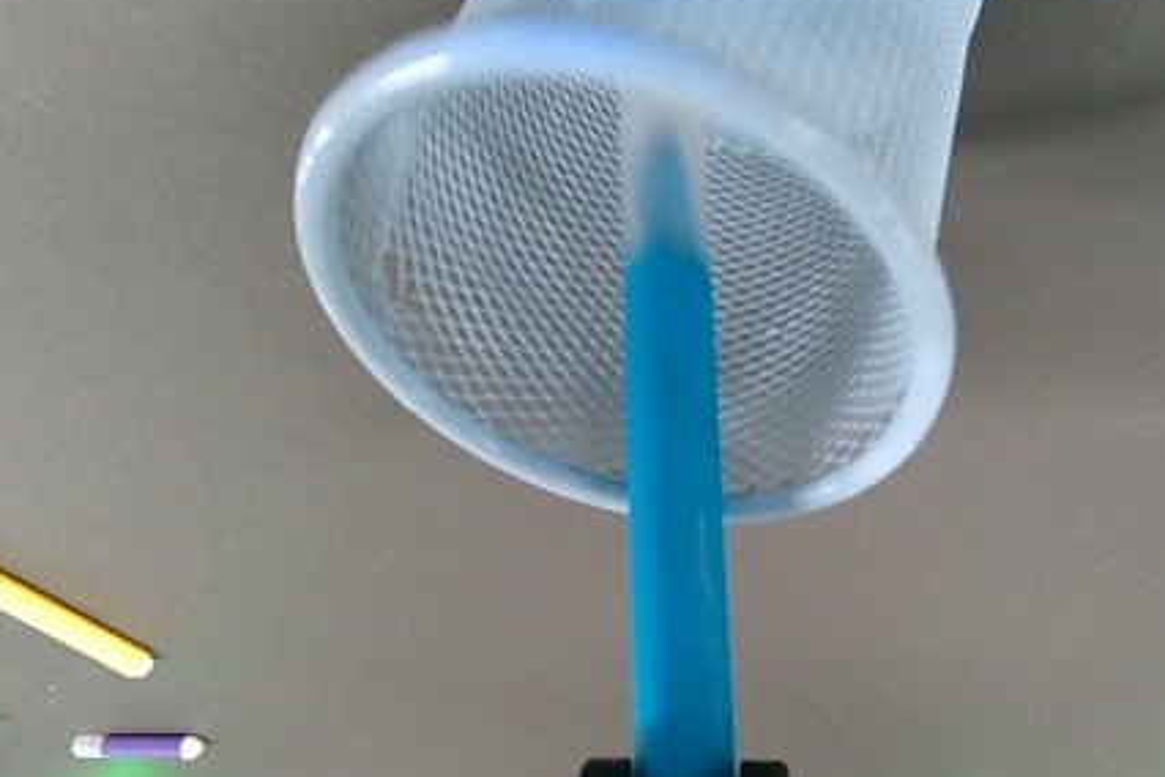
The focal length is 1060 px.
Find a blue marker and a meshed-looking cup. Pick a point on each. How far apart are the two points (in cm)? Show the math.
Blue marker: at (679, 545), depth ≈ 12.7 cm
Meshed-looking cup: at (518, 258), depth ≈ 17.6 cm
Gap in the image plane ≈ 5.3 cm
Depth gap = 17.6 - 12.7 = 4.9 cm
Distance = √(gap in the image plane² + depth gap²) = √(5.3² + 4.9²) = 7.2 cm
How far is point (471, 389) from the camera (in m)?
0.168
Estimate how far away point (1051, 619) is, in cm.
35.9
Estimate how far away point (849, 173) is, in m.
0.109
